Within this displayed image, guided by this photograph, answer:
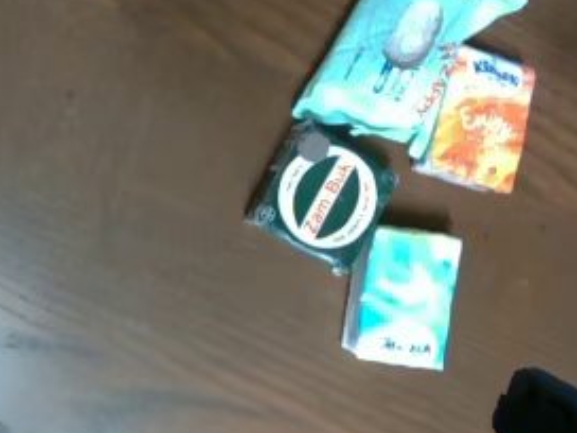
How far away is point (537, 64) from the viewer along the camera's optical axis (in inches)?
17.71

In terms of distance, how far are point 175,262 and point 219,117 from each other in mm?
86

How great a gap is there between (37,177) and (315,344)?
187mm

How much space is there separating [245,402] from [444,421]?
0.403 feet

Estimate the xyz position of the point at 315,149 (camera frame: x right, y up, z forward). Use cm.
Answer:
(1.3, 3.7, 38.4)

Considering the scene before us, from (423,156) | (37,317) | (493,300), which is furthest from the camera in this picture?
(493,300)

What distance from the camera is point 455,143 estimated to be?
402 millimetres

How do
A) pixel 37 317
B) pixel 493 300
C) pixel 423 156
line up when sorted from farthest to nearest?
pixel 493 300 > pixel 423 156 > pixel 37 317

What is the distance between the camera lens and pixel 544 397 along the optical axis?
0.305 ft

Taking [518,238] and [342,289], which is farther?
[518,238]

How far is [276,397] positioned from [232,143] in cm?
15.0

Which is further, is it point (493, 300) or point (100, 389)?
point (493, 300)

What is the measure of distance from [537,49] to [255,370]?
26.0cm

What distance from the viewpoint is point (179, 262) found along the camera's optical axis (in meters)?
0.391

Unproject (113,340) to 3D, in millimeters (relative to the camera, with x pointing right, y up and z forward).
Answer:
(-99, -70, 383)

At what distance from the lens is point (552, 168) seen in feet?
1.496

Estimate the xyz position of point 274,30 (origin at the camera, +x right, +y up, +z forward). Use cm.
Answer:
(-0.9, 10.8, 40.0)

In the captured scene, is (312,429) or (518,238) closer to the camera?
(312,429)

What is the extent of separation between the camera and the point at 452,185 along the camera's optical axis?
0.437 meters

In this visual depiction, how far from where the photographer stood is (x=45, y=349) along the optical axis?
0.372 m

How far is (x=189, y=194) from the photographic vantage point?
390mm

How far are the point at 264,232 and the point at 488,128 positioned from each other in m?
0.137

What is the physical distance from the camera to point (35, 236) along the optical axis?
36.6 cm
